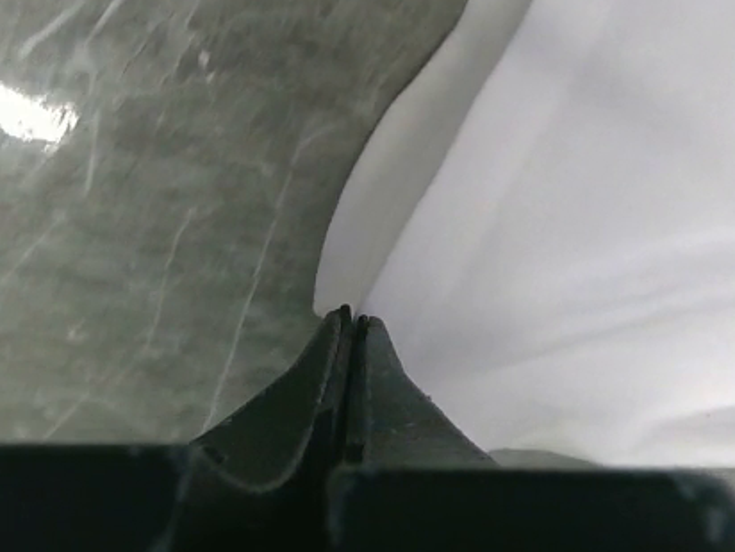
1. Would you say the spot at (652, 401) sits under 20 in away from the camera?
yes
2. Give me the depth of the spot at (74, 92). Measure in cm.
15.9 cm
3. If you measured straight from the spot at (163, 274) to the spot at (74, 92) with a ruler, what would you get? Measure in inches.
2.0 in
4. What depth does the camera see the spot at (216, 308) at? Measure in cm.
19.3 cm
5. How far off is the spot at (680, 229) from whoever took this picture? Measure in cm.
20.2 cm
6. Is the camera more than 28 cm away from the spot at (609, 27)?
no
